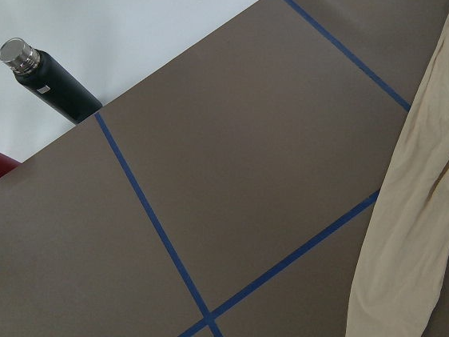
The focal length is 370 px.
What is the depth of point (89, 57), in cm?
87.6
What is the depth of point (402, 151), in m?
0.519
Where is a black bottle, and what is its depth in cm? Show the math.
Pixel: (37, 72)
Endpoints: (35, 95), (61, 65)
Size in the image = √((61 − 35)² + (95 − 65)²) = 40 px
Real size ≈ 6.9 cm
Distance from the camera = focal length × real size / size in the image = 370 × 6.9 / 40 = 63.8 cm
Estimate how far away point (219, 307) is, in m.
0.496
